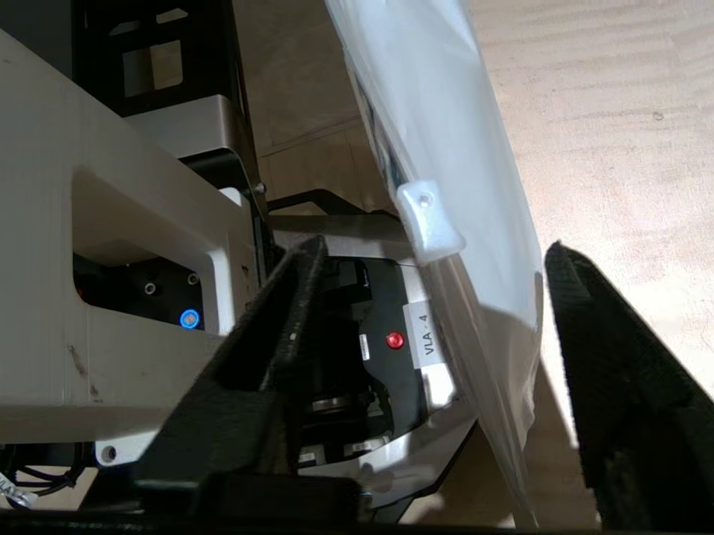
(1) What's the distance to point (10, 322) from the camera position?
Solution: 16.4 cm
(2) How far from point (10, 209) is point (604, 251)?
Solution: 24.2 cm
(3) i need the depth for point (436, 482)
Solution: 69.4 cm
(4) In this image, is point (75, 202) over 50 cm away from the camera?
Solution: no
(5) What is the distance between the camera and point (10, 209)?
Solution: 17.5 cm
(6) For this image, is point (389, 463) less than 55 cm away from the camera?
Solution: no
